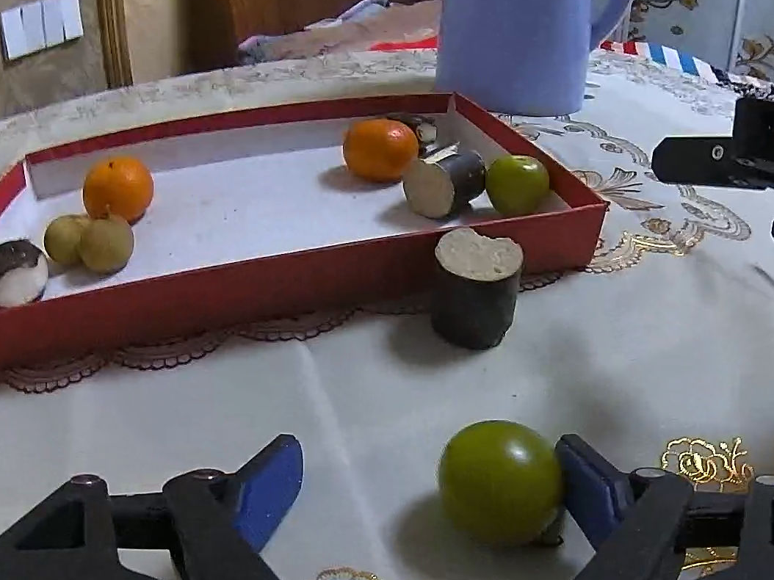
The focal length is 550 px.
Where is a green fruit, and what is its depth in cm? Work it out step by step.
Location: (498, 482)
Opposite edges: (438, 483), (562, 483)
Apparent span = 562 − 438 = 124 px
Real span ≈ 3.0 cm
Distance from the camera = focal length × real span ÷ apparent span = 550 × 3.0 ÷ 124 = 13.3 cm
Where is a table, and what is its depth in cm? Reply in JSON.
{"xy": [692, 324], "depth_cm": 22.8}
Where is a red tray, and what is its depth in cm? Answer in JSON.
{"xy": [258, 295], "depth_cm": 20.4}
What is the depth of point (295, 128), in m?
0.35
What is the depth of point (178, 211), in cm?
29.0
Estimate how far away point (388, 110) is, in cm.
36.8
